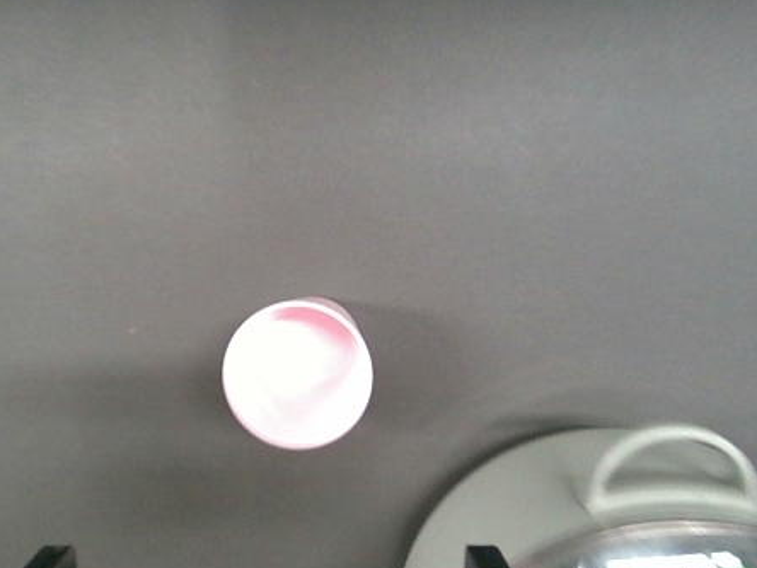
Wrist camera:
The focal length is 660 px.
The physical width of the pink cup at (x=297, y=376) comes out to 3.1 inches.
